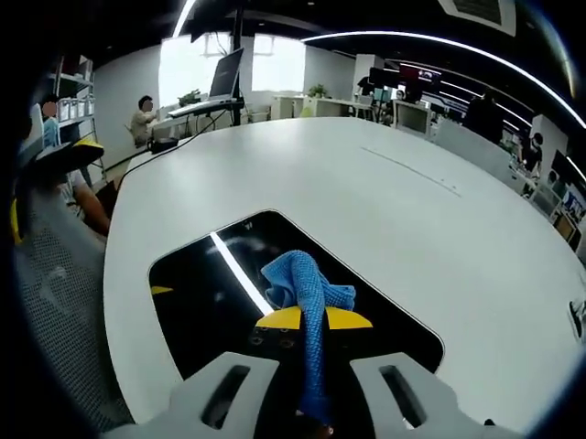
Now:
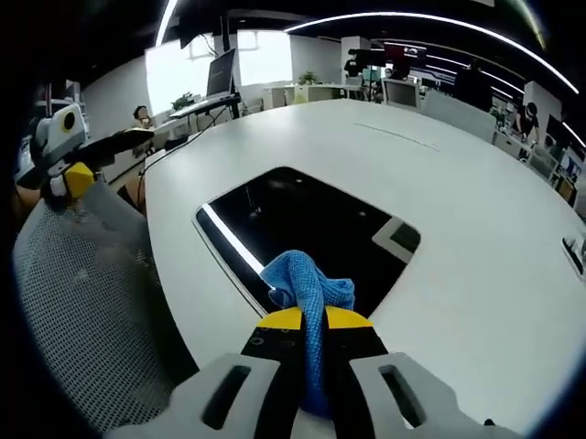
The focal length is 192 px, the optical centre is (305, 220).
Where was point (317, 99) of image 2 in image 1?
[324, 114]
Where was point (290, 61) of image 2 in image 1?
[303, 72]
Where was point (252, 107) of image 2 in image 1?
[259, 114]
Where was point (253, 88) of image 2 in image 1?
[262, 94]
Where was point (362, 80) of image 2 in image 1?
[372, 100]
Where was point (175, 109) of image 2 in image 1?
[180, 105]
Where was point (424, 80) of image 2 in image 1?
[433, 106]
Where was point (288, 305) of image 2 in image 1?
on the gripper
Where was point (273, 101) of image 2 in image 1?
[280, 111]
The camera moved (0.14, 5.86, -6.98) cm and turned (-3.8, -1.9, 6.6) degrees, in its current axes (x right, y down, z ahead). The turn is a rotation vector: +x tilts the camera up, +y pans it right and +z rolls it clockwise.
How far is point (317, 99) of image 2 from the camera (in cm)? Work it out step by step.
Same point in image 1: (324, 114)
Lens distortion: too large to triangulate
Estimated depth ≈ 357.1 cm
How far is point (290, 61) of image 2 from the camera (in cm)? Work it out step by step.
Same point in image 1: (303, 72)
Lens distortion: too large to triangulate
Estimated depth ≈ 414.2 cm
